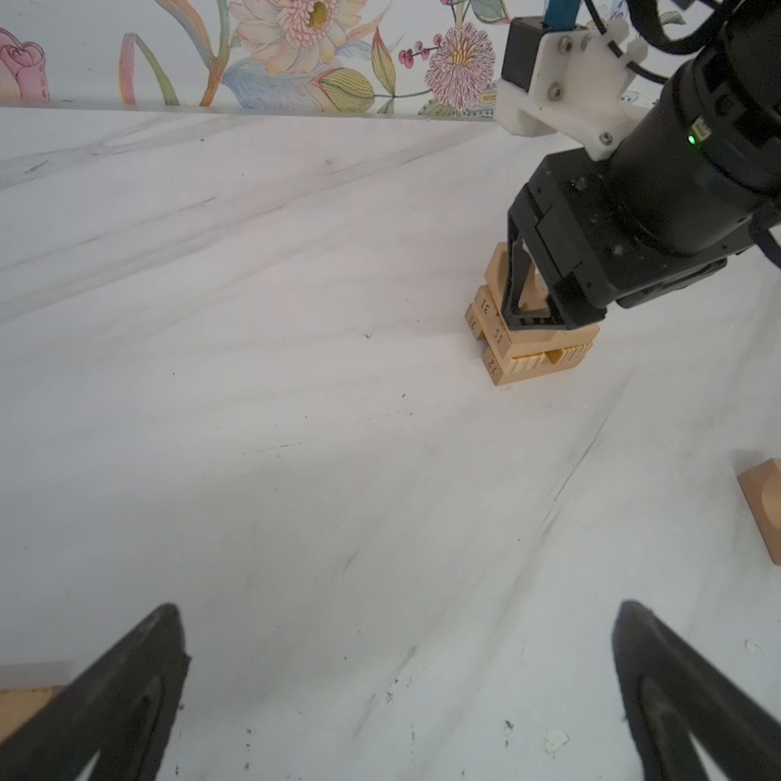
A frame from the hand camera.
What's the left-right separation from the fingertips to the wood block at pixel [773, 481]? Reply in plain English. For the wood block at pixel [773, 481]: 255 mm right.
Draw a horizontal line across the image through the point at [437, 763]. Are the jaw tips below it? No.
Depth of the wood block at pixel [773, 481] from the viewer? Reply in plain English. The camera is 296 mm from the wood block at pixel [773, 481].
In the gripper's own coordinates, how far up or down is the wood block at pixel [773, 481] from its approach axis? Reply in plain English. The up/down move of the end effector in its own frame that lines it up with the wood block at pixel [773, 481] is 103 mm down.
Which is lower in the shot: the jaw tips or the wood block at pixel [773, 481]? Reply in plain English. The jaw tips are lower in the shot.
